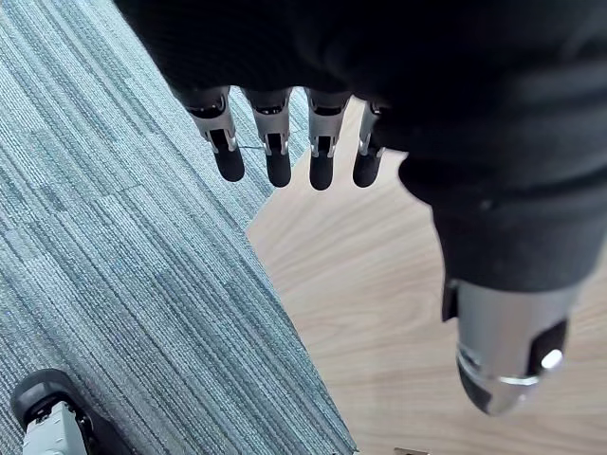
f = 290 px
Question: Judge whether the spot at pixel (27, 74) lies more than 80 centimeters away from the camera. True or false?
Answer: False.

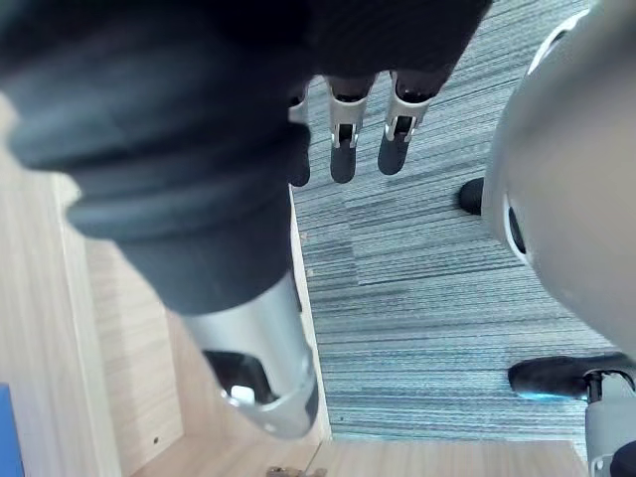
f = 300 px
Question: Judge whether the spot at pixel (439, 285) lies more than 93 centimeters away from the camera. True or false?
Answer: False.

